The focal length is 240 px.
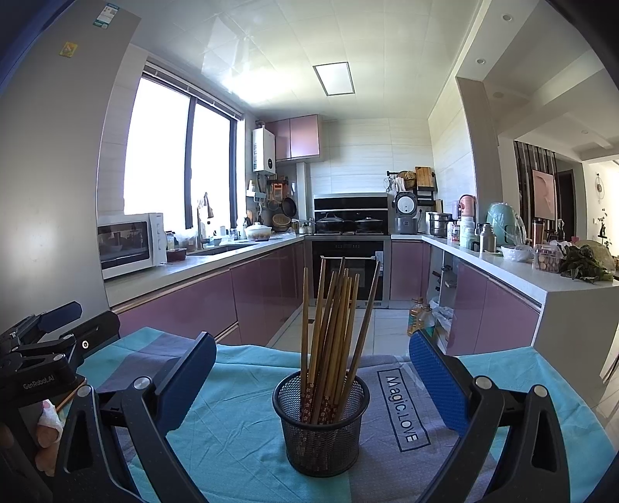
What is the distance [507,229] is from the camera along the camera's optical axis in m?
1.126

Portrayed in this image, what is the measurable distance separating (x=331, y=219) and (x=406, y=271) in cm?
95.0

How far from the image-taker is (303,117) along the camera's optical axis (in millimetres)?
2398

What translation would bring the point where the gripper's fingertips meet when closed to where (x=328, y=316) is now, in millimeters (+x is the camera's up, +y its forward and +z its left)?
(-14, 114, -16)

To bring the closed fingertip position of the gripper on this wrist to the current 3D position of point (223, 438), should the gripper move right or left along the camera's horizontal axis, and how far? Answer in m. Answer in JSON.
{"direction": "left", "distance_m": 0.106}

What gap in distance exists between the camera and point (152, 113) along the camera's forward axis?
1112mm

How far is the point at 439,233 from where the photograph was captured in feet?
6.023

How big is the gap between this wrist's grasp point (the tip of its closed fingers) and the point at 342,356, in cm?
11.3

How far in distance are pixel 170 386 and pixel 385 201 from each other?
273.0cm

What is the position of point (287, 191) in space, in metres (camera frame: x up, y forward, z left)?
(0.946, 2.824, 0.293)

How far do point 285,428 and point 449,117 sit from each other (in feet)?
7.893

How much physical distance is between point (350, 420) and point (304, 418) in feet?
0.192

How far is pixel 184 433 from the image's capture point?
0.694 feet

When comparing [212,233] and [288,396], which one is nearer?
[288,396]

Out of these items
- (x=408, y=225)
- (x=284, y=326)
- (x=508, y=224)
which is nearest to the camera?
(x=508, y=224)

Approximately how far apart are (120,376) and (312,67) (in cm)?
215.8

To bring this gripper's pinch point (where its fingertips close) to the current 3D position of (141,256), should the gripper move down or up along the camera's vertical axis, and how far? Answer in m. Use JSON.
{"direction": "up", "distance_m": 0.085}

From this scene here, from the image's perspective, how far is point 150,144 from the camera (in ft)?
3.865

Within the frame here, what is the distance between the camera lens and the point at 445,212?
2.177 metres

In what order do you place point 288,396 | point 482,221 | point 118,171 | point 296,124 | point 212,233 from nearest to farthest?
point 288,396 < point 118,171 < point 482,221 < point 212,233 < point 296,124

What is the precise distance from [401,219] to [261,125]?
186.4 cm

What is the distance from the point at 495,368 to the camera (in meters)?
0.286

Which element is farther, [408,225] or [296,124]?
[296,124]

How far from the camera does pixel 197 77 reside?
130.0 cm

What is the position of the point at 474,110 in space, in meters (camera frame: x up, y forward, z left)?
(1.203, 1.183, -1.242)

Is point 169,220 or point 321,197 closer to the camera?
point 169,220

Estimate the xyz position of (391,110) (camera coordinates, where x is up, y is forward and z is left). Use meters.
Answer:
(1.795, 2.165, -0.910)
